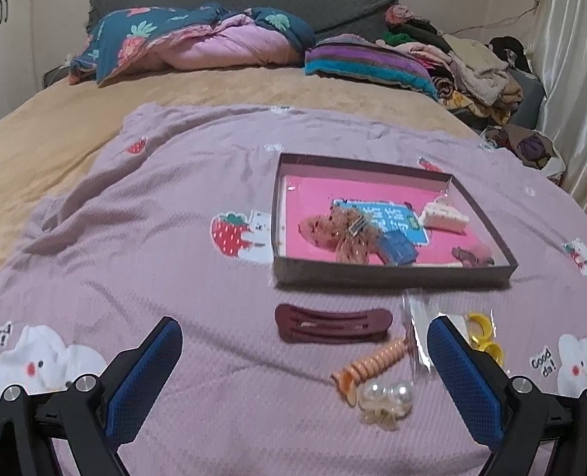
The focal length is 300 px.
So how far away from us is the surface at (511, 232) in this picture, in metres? About 0.413 m.
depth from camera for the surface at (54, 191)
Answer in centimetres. Somewhere near 39.6 cm.
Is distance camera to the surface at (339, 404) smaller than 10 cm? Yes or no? no
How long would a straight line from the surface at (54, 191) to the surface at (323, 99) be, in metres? Roughly 0.752 m.
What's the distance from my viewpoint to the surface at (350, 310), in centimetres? It's about 28.6 cm away.
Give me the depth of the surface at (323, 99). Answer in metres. I'd say 0.846 m.
